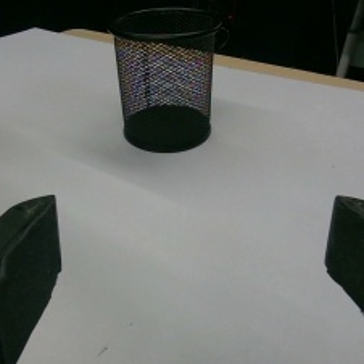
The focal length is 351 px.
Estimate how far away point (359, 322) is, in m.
0.183
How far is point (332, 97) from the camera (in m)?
0.383
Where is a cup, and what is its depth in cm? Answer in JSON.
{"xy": [168, 79], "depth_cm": 26.7}
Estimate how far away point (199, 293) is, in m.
0.199
